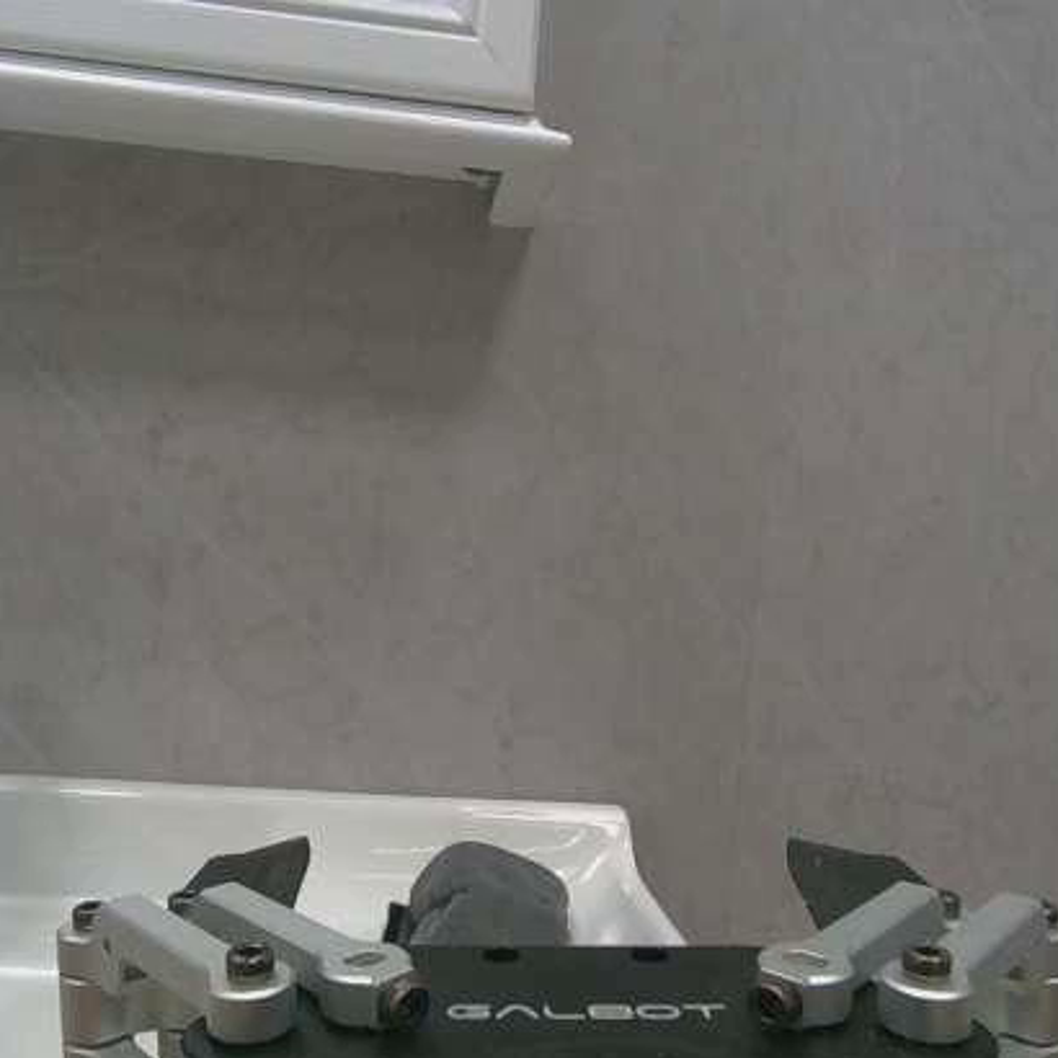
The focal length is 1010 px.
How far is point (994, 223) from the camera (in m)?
0.67
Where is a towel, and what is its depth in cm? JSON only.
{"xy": [491, 896], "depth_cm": 51.0}
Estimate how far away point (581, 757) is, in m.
0.67
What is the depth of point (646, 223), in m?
0.64
